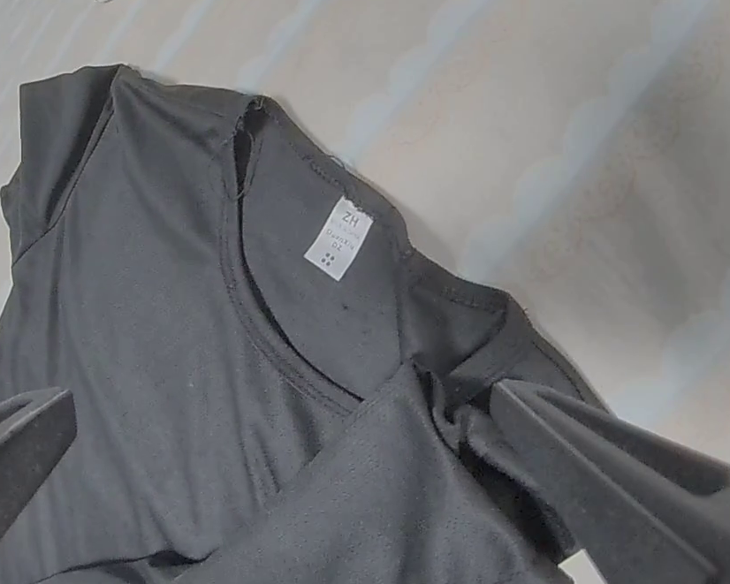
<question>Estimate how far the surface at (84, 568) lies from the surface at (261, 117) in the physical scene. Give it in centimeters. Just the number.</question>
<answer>30.5</answer>
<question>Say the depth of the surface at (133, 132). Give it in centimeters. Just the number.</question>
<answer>24.7</answer>
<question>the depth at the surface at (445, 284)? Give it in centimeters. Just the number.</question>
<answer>17.2</answer>
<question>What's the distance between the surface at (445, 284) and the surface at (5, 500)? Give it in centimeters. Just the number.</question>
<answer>14.6</answer>
